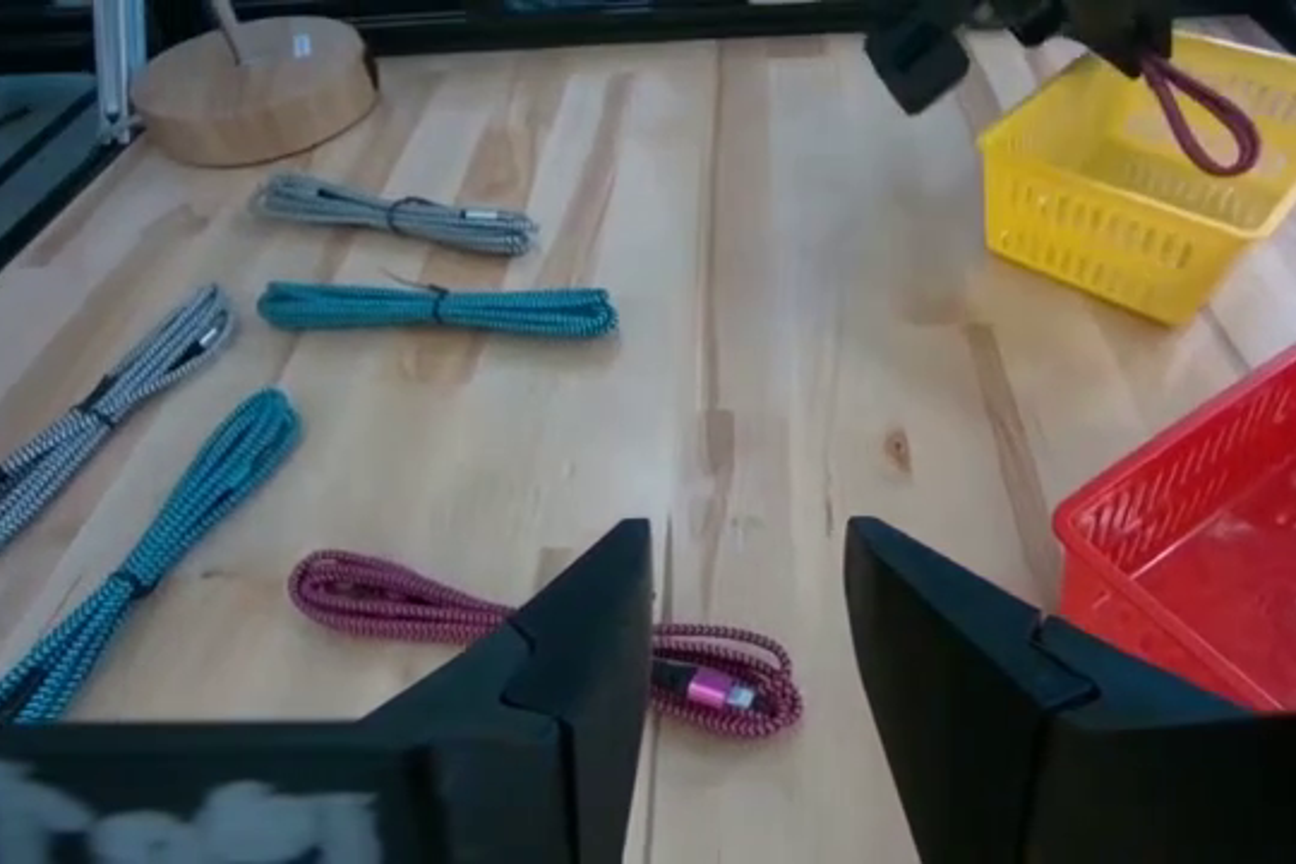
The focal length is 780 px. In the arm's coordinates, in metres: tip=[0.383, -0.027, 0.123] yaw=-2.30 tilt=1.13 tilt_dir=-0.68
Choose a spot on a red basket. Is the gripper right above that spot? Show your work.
Red basket: at (1263, 538)
Spot straight below the gripper: (782, 841)
Gap right in the image ≈ 0.161 m
Gap up in the image ≈ 0.086 m
Image right, in the arm's axes = (cos(yaw), sin(yaw)) = (cos(-2.30), sin(-2.30)) = (-0.666, -0.746)
Image up, in the arm's axes = (-sin(yaw), cos(yaw)) = (0.746, -0.666)
Move = gap right * image right + gap up * image up = 0.161 * (-0.666, -0.746) + 0.086 * (0.746, -0.666) = (-0.043, -0.177) m
Goal = tip + move = (0.383, -0.027) + (-0.043, -0.177) = (0.340, -0.204) m
Length of the move = sqrt((-0.043)^2 + (-0.177)^2) = 0.182 m
Lined up (within 0.02 m)? 0.182 >= 0.02, so no
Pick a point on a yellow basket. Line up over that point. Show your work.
Yellow basket: at (1105, 212)
Spot straight below the gripper: (782, 841)
Gap right in the image ≈ 0.144 m
Gap up in the image ≈ 0.214 m
Image right, in the arm's axes = (cos(yaw), sin(yaw)) = (cos(-2.30), sin(-2.30)) = (-0.666, -0.746)
Image up, in the arm's axes = (-sin(yaw), cos(yaw)) = (0.746, -0.666)
Move = gap right * image right + gap up * image up = 0.144 * (-0.666, -0.746) + 0.214 * (0.746, -0.666) = (0.064, -0.250) m
Goal = tip + move = (0.383, -0.027) + (0.064, -0.250) = (0.447, -0.277) m
Length of the move = sqrt(0.064^2 + (-0.250)^2) = 0.258 m
Lined up to begin with (within 0.02 m)? 0.258 >= 0.02, so no
